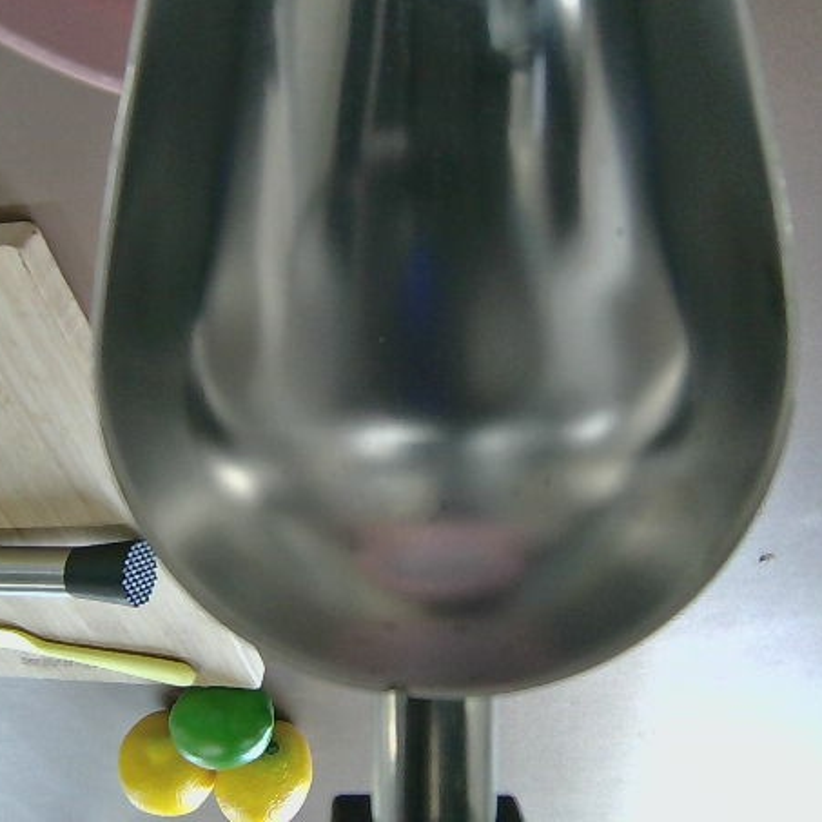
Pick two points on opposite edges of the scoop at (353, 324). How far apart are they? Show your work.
Actual size ≈ 11.8 cm
Opposite edges: (98, 324), (786, 324)
Size in pixels = 786 - 98 = 688 px
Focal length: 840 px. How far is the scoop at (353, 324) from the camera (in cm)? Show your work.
Depth = focal length × actual size / size in pixels = 840 × 11.8 / 688 = 14.4 cm
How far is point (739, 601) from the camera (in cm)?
40.5
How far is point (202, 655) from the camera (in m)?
0.49
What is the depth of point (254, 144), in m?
0.15
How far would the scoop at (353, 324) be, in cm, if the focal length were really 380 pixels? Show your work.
Depth = focal length × actual size / size in pixels = 380 × 11.8 / 688 = 6.5 cm
